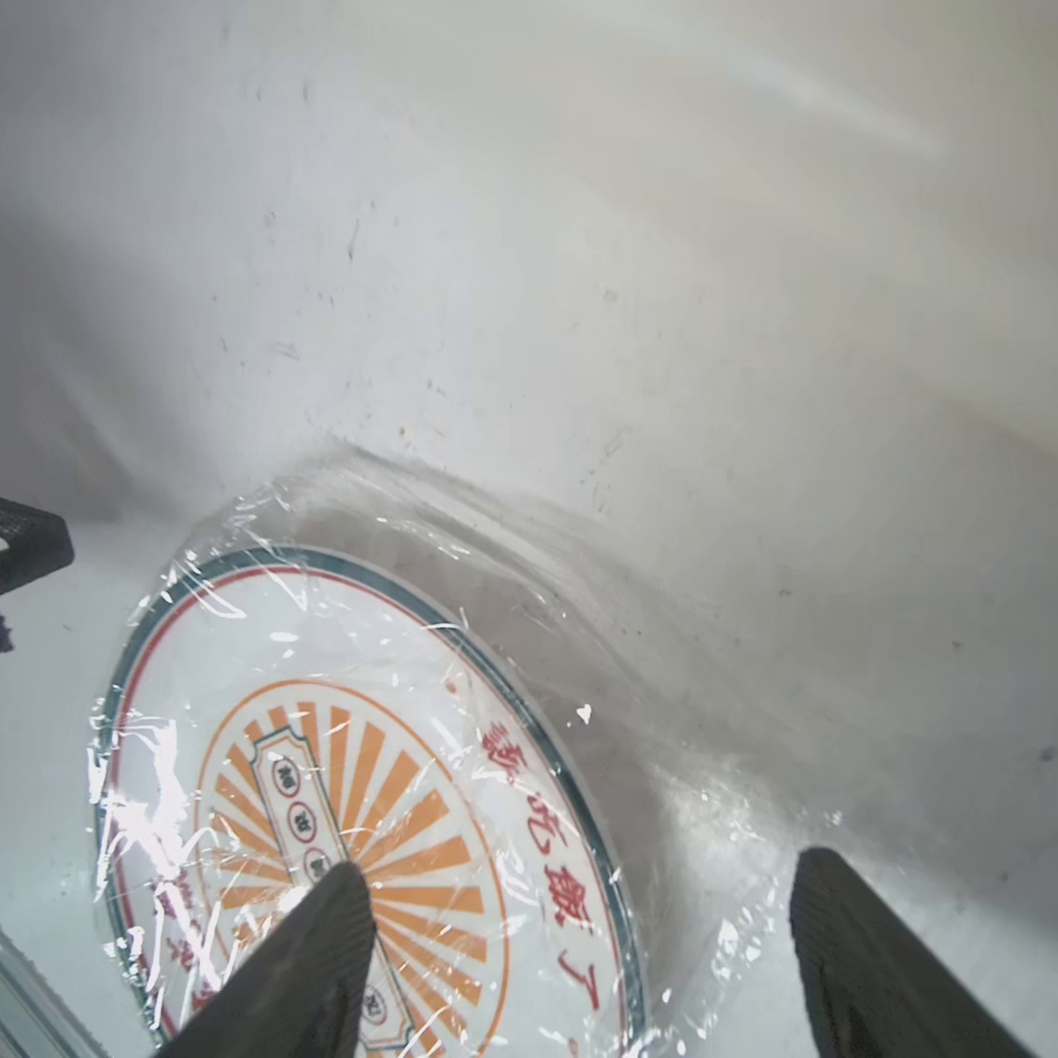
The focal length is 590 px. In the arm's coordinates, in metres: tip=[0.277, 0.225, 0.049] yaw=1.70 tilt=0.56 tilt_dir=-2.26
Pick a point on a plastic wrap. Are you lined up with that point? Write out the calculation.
Plastic wrap: at (710, 795)
Going straight down, the gripper lands at: (583, 772)
Gap right in the image ~ 0.026 m
Gap up in the image ~ -0.002 m
Image right, in the arm's axes = (cos(yaw), sin(yaw)) = (cos(1.70), sin(1.70)) = (-0.129, 0.992)
Image up, in the arm's axes = (-sin(yaw), cos(yaw)) = (-0.992, -0.129)
Move = gap right * image right + gap up * image up = 0.026 * (-0.129, 0.992) + (-0.002) * (-0.992, -0.129) = (-0.001, 0.026) m
New position = tip + move = (0.277, 0.225) + (-0.001, 0.026) = (0.276, 0.251) m
Length of the move = sqrt((-0.001)**2 + 0.026**2) = 0.026 m
Lined up (within 0.02 m)? 0.026 >= 0.02, so no
